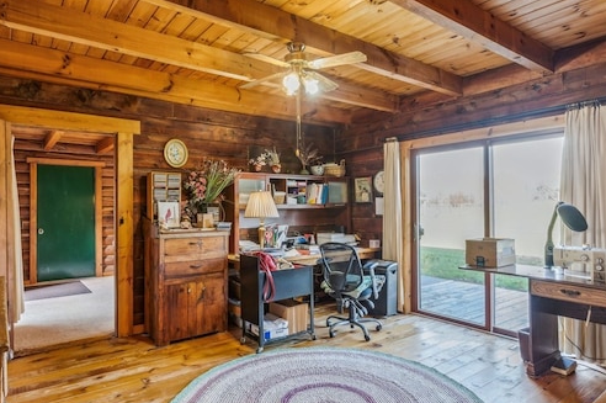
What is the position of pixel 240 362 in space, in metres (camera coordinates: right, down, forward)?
(-0.51, 1.31, 3.09)

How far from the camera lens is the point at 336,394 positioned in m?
2.59

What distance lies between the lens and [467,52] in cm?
333

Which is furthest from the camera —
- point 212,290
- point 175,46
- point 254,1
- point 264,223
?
point 264,223

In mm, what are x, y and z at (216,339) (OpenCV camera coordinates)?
(-840, 1329, 3663)

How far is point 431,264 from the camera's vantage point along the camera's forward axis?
15.0 feet

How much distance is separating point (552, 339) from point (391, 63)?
2563mm

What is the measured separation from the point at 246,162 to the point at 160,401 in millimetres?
2742

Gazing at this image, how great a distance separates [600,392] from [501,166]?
6.71 feet

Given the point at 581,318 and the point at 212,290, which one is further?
the point at 212,290

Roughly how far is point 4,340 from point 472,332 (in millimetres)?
3947

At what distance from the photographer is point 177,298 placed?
3575 millimetres

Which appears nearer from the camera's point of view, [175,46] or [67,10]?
[67,10]

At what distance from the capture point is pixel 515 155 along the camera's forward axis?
3.85 metres

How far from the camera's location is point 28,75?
10.6 feet

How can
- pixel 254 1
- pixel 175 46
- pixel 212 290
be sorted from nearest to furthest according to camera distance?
pixel 254 1 < pixel 175 46 < pixel 212 290

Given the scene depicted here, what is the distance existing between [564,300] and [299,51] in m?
2.54

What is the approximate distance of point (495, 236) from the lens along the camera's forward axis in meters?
3.96

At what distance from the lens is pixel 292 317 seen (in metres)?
3.67

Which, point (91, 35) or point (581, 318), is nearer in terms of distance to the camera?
point (91, 35)

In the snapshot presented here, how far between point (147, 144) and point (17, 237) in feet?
4.81

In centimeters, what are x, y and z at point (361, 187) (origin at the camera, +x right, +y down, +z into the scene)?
(75, -17, 507)

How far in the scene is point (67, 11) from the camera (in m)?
2.42
